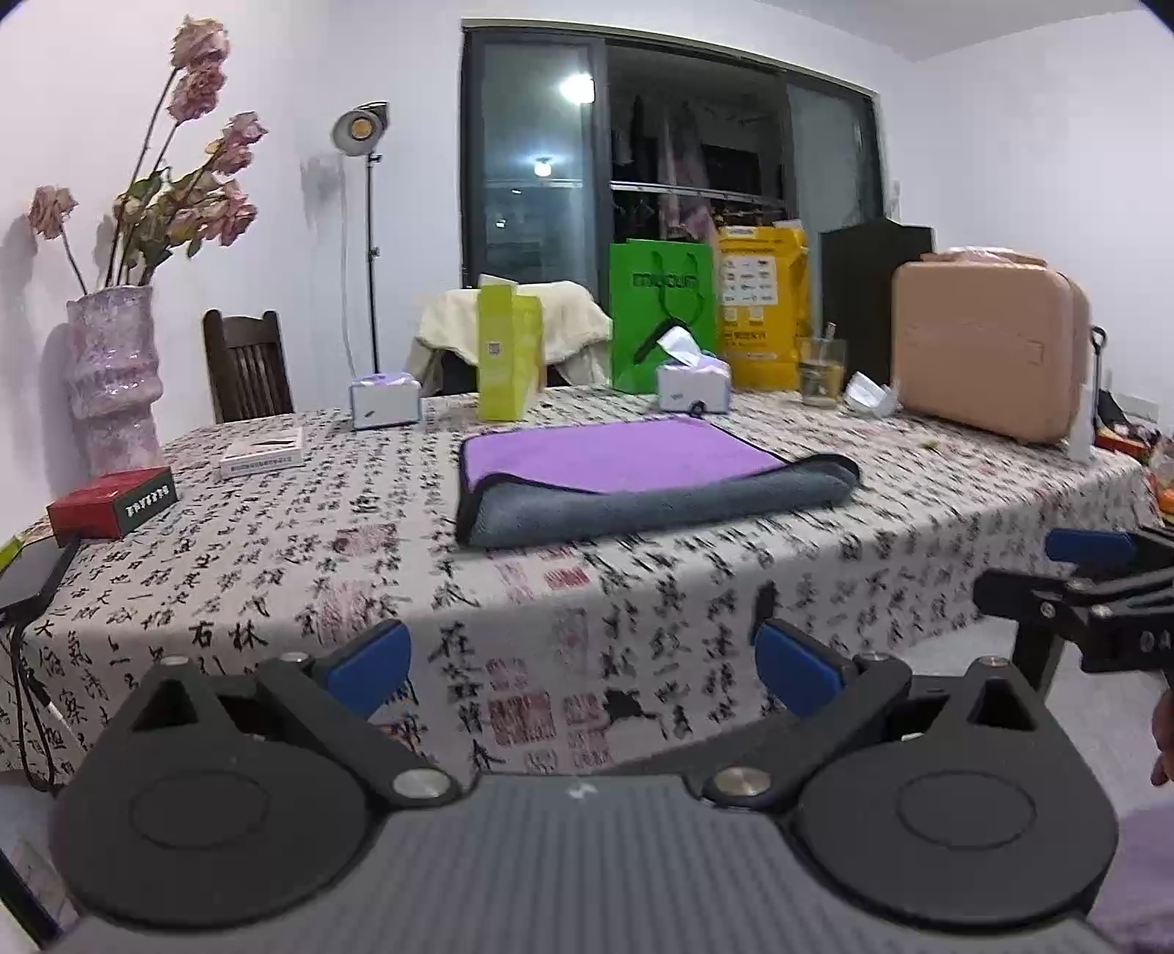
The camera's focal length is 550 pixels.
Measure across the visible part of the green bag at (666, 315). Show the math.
True size ~ 18.5 cm
Endpoints: (612, 317), (715, 315)
Size in pixels = sqrt((715 - 612)**2 + (317 - 315)**2) = 103 px
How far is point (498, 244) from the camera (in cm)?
226.4
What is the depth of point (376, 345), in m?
1.927
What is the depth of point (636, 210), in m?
3.133
